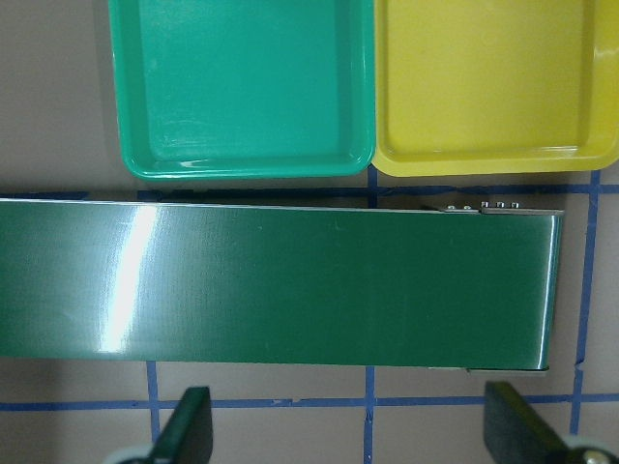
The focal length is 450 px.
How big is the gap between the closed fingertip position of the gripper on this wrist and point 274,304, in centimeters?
26.5

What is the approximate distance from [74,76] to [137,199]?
0.452ft

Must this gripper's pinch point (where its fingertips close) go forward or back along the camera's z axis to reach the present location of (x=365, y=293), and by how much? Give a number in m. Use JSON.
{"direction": "forward", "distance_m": 0.260}

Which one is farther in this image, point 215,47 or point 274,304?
point 215,47

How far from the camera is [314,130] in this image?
0.462 m

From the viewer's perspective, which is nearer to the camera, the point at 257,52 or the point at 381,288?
the point at 381,288

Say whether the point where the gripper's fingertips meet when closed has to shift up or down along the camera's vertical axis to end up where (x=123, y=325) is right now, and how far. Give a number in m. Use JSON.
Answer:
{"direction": "down", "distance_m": 0.030}

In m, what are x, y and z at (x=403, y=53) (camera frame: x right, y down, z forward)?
(0.093, -0.180, 0.454)

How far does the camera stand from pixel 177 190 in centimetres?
47.5

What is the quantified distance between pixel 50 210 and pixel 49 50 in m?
0.173

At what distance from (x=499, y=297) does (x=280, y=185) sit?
241 mm

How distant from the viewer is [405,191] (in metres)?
0.476

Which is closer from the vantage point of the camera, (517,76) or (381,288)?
(381,288)

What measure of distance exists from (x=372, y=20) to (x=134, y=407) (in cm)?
48.4

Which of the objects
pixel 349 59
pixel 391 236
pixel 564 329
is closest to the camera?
pixel 391 236

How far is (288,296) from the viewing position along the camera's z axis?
420 mm

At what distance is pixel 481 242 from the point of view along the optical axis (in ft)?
1.351

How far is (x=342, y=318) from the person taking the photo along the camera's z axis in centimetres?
42.3

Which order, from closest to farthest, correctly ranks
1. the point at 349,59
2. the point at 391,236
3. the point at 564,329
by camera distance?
the point at 391,236, the point at 349,59, the point at 564,329

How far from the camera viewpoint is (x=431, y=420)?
515 millimetres

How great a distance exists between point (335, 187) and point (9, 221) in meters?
0.310

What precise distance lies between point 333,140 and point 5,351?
376mm

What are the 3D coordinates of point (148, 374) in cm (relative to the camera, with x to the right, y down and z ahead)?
(-18.3, 16.1, 50.6)

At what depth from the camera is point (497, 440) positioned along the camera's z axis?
0.440ft

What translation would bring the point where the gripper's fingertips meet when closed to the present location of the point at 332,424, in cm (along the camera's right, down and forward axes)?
(1.2, 16.4, 35.5)

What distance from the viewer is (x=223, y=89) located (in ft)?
1.496

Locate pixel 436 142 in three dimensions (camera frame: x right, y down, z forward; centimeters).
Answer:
(13.0, -9.3, 46.8)
